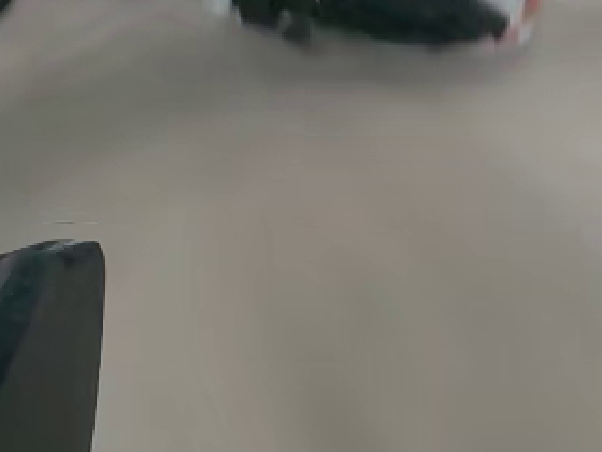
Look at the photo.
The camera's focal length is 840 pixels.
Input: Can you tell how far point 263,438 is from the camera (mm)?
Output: roughly 216 mm
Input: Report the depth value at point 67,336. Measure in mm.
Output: roughly 85 mm
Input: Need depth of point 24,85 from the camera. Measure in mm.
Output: roughly 352 mm
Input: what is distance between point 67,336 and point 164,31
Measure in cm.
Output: roughly 31.2 cm
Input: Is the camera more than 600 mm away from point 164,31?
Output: no
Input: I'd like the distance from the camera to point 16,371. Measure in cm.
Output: roughly 6.8 cm
